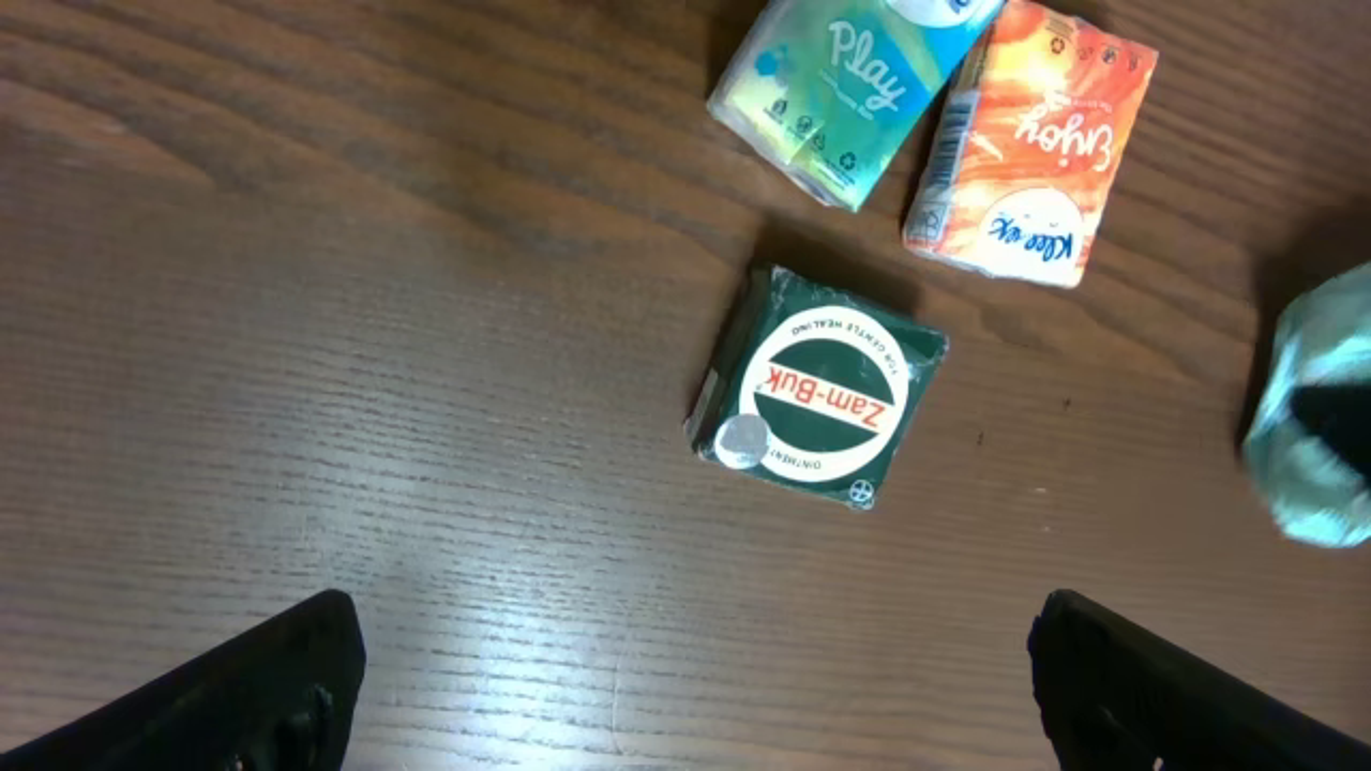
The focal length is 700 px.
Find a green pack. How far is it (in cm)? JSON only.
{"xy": [825, 363], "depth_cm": 20.6}
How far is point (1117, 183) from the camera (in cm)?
24.6
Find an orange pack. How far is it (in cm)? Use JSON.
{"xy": [1050, 88], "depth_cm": 20.0}
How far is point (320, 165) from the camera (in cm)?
18.8
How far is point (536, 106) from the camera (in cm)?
19.6
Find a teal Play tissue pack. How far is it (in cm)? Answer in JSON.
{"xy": [845, 63], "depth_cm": 18.1}
